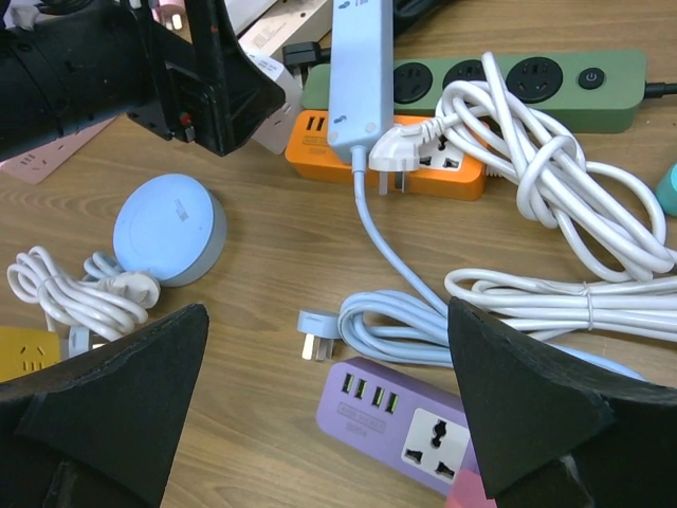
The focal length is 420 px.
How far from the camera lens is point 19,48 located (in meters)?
0.201

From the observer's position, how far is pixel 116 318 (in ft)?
0.999

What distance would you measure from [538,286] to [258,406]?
222 mm

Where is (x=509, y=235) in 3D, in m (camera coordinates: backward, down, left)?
(-0.295, -0.015, -0.119)

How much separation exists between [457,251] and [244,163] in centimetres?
21.7

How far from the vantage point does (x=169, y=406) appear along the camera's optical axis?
0.119 metres

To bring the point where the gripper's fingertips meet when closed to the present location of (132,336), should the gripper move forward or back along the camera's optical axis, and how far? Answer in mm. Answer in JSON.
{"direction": "back", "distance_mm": 36}

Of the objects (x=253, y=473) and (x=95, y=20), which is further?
(x=253, y=473)

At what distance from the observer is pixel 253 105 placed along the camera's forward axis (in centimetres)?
29.3

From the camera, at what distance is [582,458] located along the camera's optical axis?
6.6 centimetres

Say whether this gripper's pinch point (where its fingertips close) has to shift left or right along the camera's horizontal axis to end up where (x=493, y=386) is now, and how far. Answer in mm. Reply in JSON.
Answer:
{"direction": "right", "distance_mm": 43}

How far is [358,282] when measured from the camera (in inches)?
12.81

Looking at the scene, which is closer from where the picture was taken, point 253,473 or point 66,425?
point 66,425

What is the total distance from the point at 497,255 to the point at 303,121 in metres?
0.189

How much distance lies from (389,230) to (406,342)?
89 millimetres

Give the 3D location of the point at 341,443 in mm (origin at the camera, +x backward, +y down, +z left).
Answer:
(-296, 133, 0)

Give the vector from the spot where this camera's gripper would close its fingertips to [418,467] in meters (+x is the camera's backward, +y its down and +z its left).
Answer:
(-0.096, 0.105, -0.051)

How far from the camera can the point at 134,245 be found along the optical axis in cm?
36.9

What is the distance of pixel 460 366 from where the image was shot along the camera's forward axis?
134 millimetres

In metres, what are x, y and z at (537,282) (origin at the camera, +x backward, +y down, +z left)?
(-0.261, 0.016, -0.124)

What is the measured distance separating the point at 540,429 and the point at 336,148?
0.249 metres

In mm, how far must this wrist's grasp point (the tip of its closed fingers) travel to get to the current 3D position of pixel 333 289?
182

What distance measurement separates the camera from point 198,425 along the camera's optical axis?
1.115 feet

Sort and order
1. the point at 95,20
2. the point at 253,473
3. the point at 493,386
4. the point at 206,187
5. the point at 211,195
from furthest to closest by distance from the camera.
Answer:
the point at 206,187 > the point at 211,195 > the point at 253,473 > the point at 95,20 > the point at 493,386

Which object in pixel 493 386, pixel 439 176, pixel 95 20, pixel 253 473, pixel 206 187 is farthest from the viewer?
pixel 206 187

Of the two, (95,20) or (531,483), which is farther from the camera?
(95,20)

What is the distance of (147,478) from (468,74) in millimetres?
314
